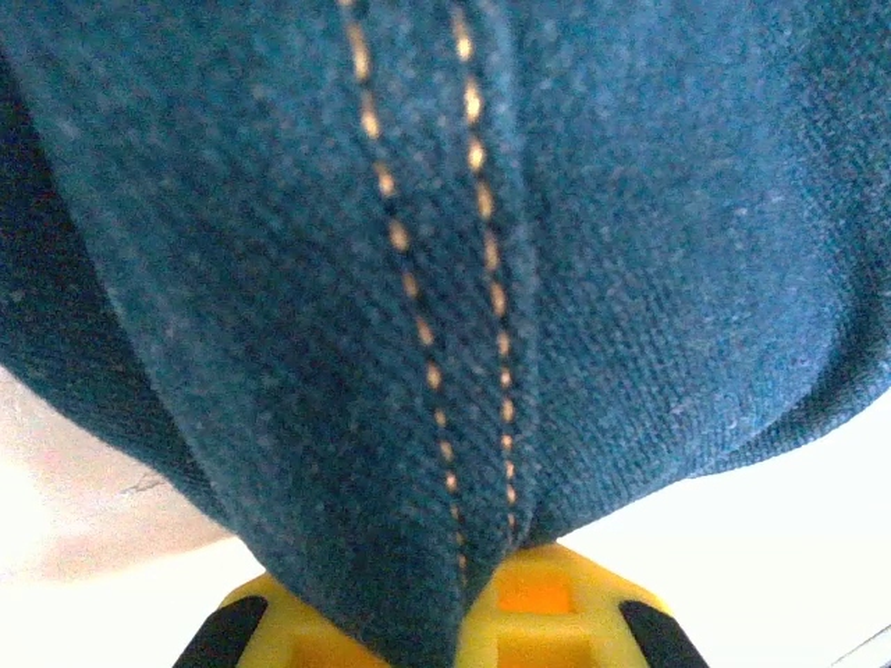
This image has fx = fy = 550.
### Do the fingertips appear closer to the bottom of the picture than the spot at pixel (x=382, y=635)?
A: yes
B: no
B

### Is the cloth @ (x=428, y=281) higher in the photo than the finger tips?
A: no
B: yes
B

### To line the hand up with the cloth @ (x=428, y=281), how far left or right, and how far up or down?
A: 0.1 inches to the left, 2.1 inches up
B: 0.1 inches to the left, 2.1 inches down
A

